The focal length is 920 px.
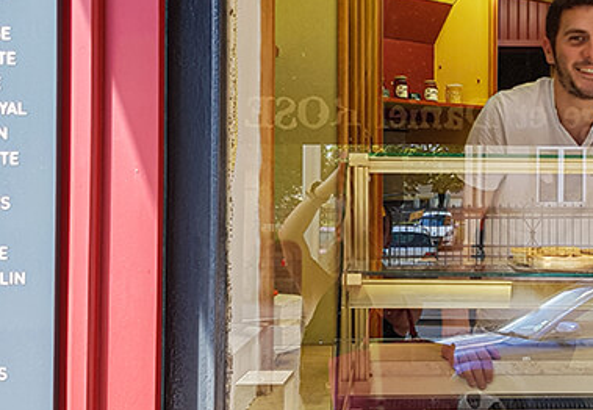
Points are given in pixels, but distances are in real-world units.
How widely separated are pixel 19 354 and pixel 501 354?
3.81 feet

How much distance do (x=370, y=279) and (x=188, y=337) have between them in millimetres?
756

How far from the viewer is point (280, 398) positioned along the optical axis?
1.53 m

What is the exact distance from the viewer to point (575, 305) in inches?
84.2

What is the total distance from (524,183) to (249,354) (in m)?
1.15

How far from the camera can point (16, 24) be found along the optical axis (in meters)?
1.32

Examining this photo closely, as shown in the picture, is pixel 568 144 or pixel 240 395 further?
pixel 568 144

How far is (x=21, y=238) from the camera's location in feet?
4.41

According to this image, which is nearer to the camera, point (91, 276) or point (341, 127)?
point (91, 276)

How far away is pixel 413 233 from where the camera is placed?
218 centimetres

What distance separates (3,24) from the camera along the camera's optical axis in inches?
51.9

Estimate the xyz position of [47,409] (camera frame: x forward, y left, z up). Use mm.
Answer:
(1356, 327, -272)

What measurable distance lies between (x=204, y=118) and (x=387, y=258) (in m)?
0.88

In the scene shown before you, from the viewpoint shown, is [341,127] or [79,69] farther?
[341,127]

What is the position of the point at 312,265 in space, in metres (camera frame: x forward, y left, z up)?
(1.71, -0.03, -0.11)

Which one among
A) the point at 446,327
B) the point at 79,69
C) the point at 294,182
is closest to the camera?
the point at 79,69

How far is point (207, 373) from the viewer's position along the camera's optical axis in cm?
139

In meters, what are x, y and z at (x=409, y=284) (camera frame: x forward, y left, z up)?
(2.10, -0.26, -0.18)

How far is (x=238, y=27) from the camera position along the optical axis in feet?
4.57

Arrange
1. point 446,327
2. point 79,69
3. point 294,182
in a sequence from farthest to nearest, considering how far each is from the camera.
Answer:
point 446,327, point 294,182, point 79,69

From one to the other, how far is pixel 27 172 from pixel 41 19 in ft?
0.69

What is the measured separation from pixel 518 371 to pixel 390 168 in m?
0.56

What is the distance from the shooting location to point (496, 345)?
2142mm
